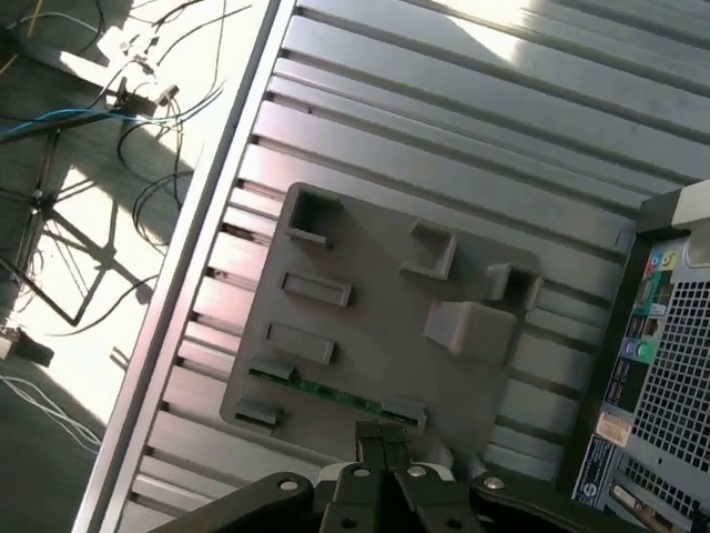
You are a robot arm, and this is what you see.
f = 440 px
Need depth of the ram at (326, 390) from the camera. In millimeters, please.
Close to 352mm.
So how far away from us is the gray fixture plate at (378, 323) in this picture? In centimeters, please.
It's roughly 35.9cm from the lens.
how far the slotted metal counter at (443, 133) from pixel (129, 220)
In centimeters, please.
I'd say 110.2cm.
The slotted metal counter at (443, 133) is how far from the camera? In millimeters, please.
Roughly 370mm.
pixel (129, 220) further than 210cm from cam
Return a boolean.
false
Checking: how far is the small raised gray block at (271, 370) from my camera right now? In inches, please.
It's roughly 13.3in from the lens.
